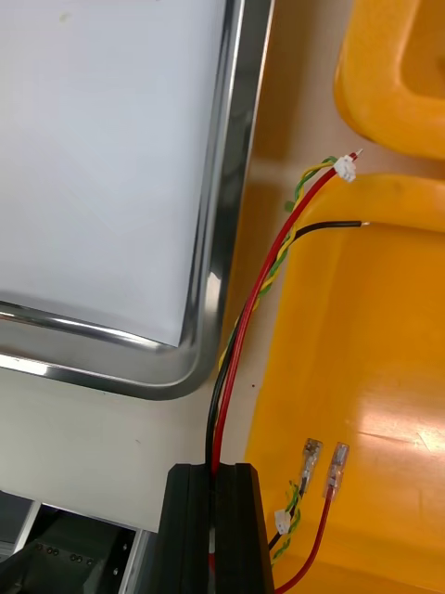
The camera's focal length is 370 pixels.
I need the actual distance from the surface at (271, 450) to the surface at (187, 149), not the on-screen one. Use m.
0.19m

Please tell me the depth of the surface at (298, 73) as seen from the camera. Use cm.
16cm

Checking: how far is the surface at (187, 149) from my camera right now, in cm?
17cm

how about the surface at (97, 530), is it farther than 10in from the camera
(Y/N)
Y

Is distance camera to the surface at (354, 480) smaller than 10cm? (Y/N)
N

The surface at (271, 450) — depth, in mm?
235mm

